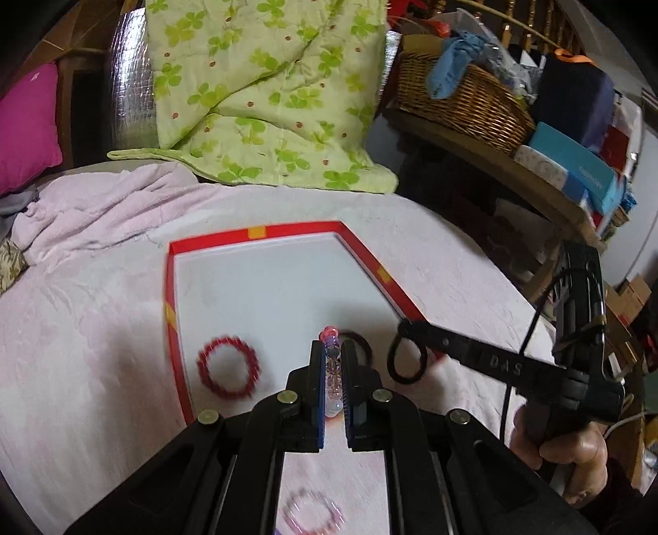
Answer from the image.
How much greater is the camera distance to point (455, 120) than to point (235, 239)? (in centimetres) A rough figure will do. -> approximately 19 cm
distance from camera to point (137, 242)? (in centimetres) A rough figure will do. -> approximately 33 cm
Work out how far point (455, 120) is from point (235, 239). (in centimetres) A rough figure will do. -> approximately 63 cm
